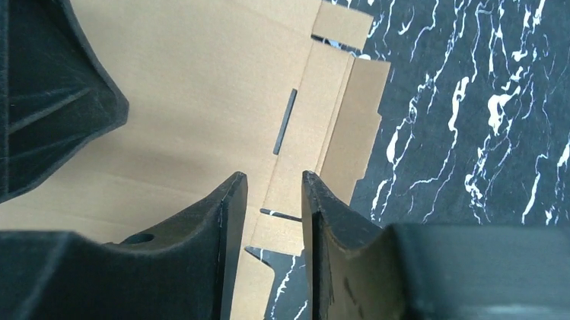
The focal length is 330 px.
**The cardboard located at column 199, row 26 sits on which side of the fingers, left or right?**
left

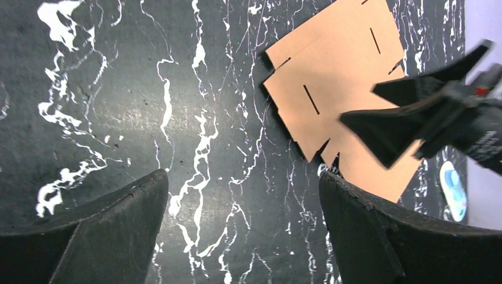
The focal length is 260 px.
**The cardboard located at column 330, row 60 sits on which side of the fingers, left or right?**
right

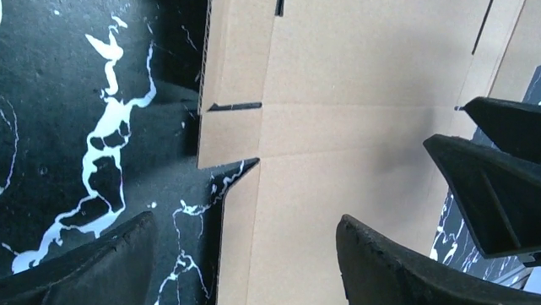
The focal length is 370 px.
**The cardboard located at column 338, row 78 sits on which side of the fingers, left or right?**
right

